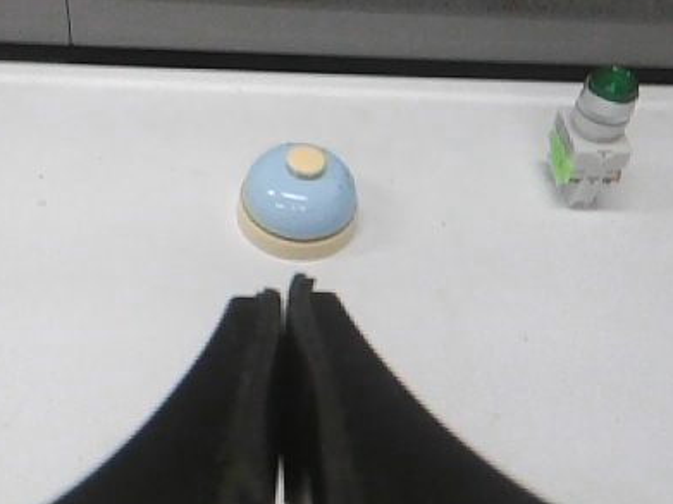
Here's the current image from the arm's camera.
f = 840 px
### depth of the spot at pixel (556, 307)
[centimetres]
44 centimeters

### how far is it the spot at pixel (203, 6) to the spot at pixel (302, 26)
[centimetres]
6 centimeters

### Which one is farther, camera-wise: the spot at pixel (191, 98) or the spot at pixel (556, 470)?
the spot at pixel (191, 98)

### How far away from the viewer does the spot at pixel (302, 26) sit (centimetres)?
51 centimeters

